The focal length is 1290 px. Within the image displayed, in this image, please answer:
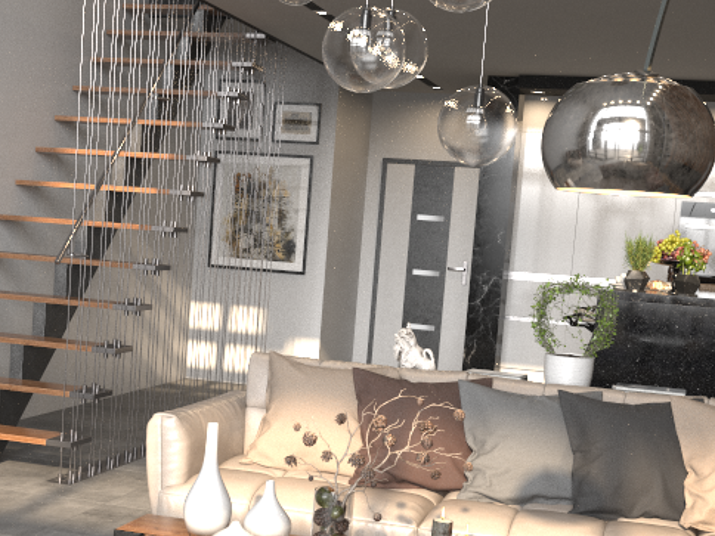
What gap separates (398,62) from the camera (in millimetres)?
3701

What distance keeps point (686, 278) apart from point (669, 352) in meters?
0.42

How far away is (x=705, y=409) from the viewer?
504 cm

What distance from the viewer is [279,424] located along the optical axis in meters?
5.31

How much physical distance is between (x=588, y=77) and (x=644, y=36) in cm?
205

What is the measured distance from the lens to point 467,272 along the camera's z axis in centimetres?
1176

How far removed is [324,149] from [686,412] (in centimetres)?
618

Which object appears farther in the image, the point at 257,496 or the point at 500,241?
the point at 500,241

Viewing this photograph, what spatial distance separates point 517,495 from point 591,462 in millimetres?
305

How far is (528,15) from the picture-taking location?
7.50 m

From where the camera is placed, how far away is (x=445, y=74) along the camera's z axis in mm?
10432

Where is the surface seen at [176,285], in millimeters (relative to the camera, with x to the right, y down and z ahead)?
(-1519, 152, 10799)

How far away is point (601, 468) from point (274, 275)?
6.29 metres

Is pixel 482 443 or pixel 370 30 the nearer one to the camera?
pixel 370 30

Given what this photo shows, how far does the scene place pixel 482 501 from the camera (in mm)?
5004

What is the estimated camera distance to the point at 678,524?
192 inches

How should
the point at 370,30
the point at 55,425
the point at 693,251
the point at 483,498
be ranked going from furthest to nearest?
the point at 55,425 → the point at 693,251 → the point at 483,498 → the point at 370,30

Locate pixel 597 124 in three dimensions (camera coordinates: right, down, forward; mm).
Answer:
(424, -250, 2363)

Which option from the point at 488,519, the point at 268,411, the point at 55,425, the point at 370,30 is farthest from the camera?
the point at 55,425

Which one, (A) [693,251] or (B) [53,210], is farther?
(B) [53,210]

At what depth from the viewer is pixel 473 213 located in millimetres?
11743

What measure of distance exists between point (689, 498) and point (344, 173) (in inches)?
263

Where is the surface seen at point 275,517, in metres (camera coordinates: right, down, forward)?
(-0.26, 0.78, 3.99)
